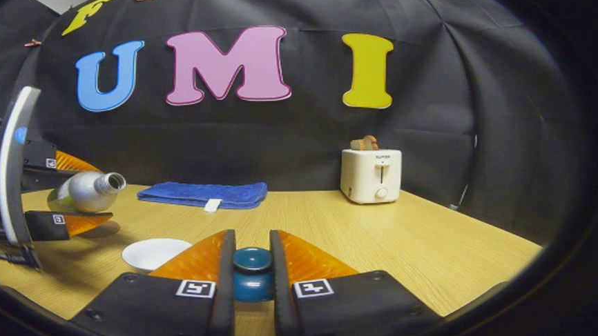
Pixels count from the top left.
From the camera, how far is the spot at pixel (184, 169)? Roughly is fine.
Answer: 63 centimeters
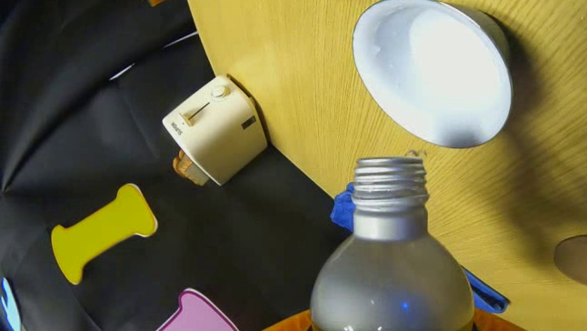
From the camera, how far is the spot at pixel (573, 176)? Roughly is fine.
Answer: 10 centimeters
